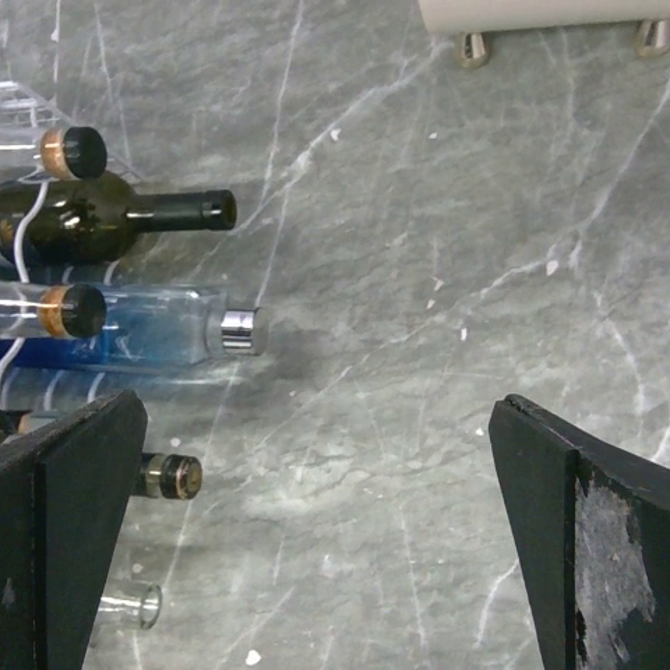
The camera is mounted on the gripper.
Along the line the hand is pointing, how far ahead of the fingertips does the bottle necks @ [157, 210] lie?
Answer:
Approximately 0.266 m.
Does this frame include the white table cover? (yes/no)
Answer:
no
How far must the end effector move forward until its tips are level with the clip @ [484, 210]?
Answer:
I don't see a clip.
